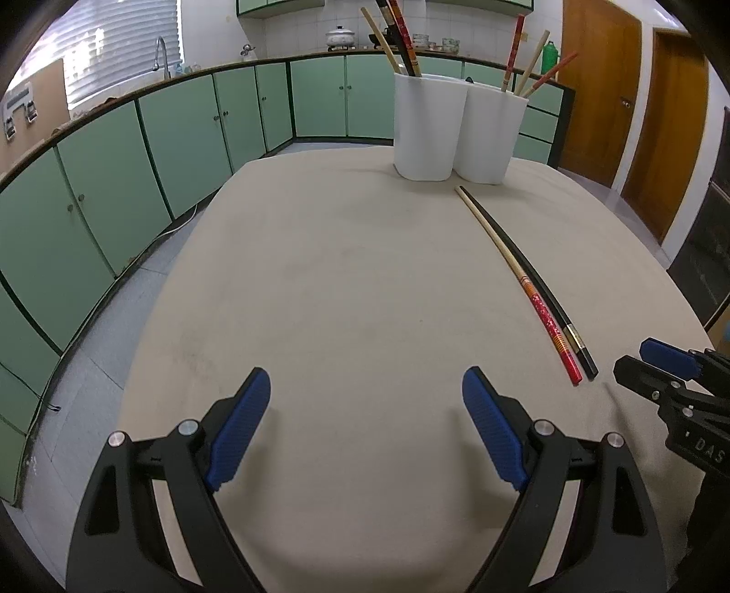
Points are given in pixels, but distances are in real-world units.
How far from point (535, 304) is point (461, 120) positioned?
20.8 cm

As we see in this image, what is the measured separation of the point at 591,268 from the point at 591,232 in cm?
8.4

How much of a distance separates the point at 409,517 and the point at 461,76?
2.138 metres

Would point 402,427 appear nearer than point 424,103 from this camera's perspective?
Yes

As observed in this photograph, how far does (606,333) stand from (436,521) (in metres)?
0.172

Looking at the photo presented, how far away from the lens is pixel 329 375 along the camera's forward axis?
138mm

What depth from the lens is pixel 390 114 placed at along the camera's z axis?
173.8 centimetres

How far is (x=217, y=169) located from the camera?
1.308 m

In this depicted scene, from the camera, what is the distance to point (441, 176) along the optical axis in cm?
29.1

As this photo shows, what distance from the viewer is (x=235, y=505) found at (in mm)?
89

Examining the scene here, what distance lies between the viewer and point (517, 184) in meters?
0.308

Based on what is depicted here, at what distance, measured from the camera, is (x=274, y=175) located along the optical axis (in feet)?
1.035

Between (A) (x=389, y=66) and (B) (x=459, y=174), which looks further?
(A) (x=389, y=66)

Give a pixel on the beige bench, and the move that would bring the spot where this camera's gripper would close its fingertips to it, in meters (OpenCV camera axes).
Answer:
(342, 283), offset (-0.016, -0.045, 0.052)

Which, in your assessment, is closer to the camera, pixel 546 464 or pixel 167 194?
pixel 546 464

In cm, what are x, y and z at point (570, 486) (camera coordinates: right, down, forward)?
(10.0, 9.3, 8.7)

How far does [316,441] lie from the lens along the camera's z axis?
114 mm

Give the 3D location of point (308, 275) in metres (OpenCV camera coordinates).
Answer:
(-0.040, -0.016, 0.188)
